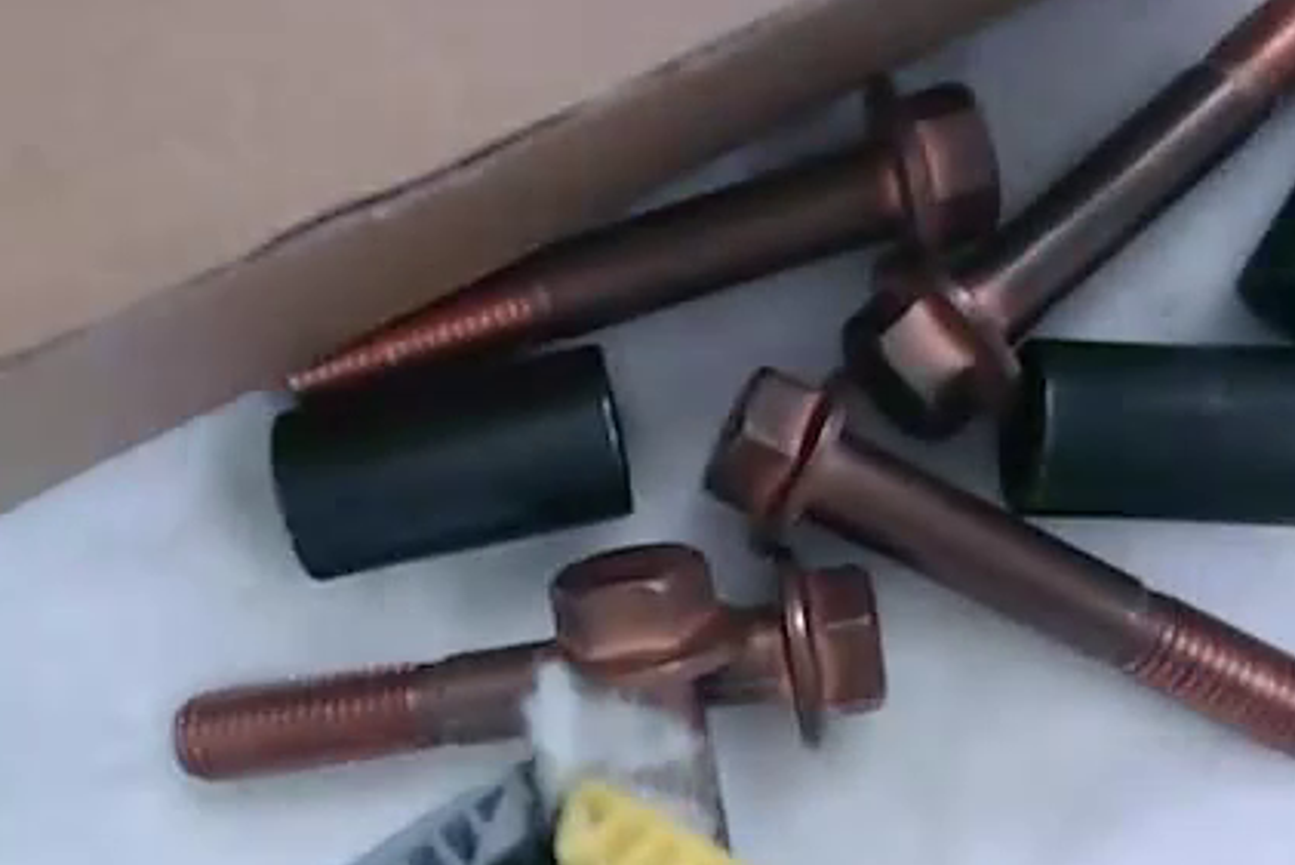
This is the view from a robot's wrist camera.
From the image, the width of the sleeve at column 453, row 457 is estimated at 2 cm.
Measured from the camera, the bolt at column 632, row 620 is 14 cm away.
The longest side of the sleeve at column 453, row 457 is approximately 4 cm.
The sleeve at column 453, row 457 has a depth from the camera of 15 cm.
